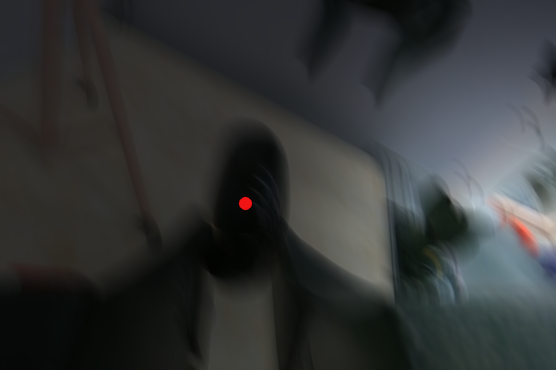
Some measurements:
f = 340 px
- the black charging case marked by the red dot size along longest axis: 5 centimetres.
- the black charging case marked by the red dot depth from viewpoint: 10 centimetres.
